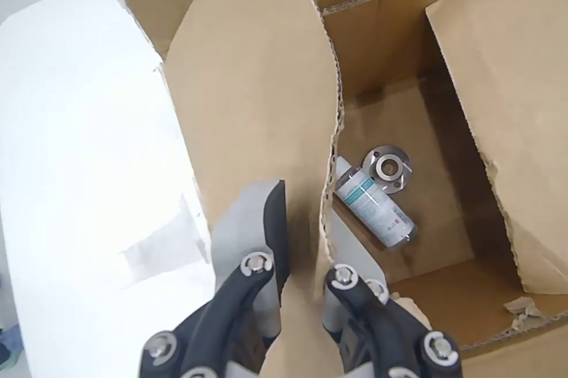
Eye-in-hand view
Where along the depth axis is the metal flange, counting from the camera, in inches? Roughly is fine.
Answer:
12 inches
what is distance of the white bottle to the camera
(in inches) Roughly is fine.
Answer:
11 inches
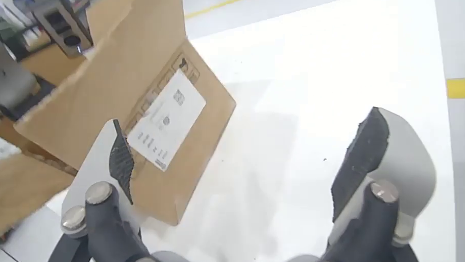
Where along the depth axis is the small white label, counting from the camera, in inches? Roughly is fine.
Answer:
14 inches
